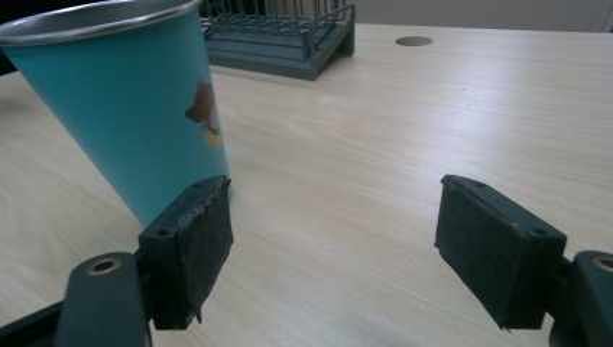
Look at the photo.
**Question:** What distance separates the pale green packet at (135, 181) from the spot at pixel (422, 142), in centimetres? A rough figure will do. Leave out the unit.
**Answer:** No pale green packet visible

**Question:** Am I right that the cup at (138, 109) is closer to the camera than the spot at pixel (609, 224), or not?
**Answer:** Yes

